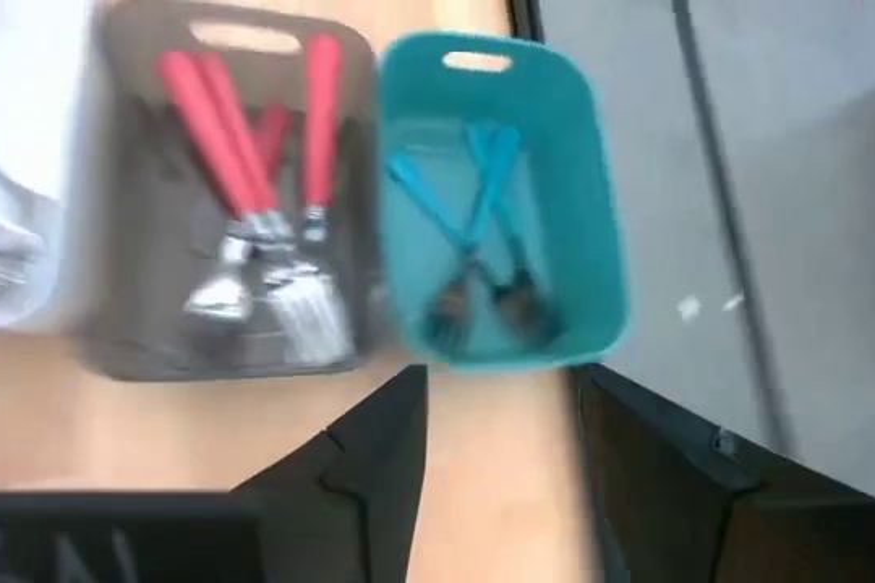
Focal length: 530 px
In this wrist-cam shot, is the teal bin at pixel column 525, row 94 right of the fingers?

yes

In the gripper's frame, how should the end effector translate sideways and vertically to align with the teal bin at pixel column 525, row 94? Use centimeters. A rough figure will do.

right: 4, then up: 6

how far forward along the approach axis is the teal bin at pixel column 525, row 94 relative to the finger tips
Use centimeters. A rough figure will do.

29

